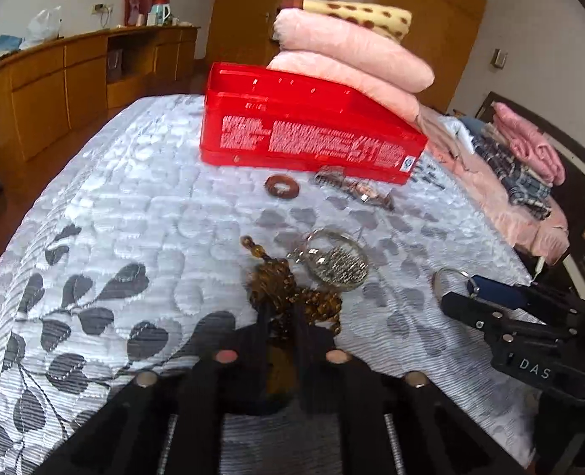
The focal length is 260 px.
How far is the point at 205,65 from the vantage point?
3.152 meters

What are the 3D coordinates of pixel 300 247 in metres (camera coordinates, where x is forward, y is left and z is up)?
(0.178, -0.006, -0.007)

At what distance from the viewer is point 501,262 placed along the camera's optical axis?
0.248 metres

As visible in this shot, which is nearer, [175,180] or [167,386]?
[167,386]

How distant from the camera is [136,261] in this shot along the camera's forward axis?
0.134 metres

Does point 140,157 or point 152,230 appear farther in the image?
point 140,157

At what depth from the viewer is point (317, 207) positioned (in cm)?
21.8

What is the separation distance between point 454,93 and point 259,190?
12.825 ft

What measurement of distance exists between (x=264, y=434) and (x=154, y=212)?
0.157m

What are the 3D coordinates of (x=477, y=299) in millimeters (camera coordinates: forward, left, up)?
(182, -165, -52)

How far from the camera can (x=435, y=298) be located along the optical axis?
0.575ft

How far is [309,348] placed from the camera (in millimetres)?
86

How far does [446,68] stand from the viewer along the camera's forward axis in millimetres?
2481

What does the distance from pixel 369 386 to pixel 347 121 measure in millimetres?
223

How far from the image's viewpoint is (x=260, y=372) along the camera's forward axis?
0.073 meters

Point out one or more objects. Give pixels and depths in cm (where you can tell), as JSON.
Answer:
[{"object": "quilt", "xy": [132, 204], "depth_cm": 16.5}, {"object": "brown bead necklace", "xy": [294, 295]}]

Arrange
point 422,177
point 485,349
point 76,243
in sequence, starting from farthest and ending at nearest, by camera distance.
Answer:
point 422,177 > point 485,349 > point 76,243

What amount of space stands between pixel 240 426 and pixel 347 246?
0.141 metres
